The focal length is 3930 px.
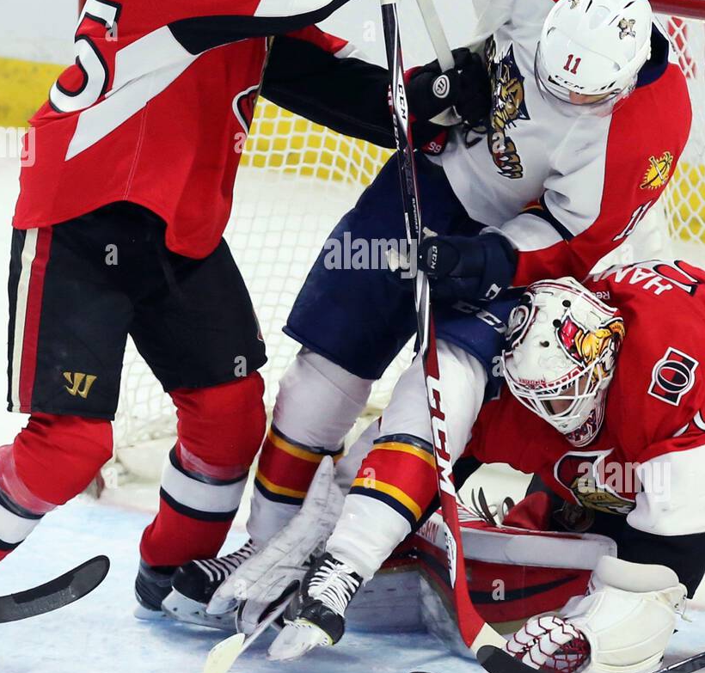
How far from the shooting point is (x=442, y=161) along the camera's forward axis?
6501 millimetres

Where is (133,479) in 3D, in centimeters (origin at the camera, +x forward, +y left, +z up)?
(798, 44, -29)

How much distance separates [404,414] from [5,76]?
18.2 ft

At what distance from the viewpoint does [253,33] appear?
19.0ft

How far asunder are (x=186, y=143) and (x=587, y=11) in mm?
674

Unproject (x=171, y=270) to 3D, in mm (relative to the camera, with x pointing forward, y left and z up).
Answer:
(6200, 286, 104)

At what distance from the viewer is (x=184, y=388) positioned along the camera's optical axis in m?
6.42

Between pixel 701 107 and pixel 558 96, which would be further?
pixel 701 107

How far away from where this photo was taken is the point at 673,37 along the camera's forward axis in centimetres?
802

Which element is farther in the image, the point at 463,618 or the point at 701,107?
the point at 701,107

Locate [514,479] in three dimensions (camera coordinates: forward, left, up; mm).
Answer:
(8299, -342, -301)

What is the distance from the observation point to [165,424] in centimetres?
836

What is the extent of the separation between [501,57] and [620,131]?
30 centimetres

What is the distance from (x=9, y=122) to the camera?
11.5 m

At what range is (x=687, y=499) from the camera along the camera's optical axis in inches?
234

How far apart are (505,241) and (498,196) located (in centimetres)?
26

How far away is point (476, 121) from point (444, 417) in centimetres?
59

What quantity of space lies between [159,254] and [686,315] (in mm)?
833

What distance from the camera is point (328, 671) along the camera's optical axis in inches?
247

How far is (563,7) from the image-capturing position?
19.3 feet
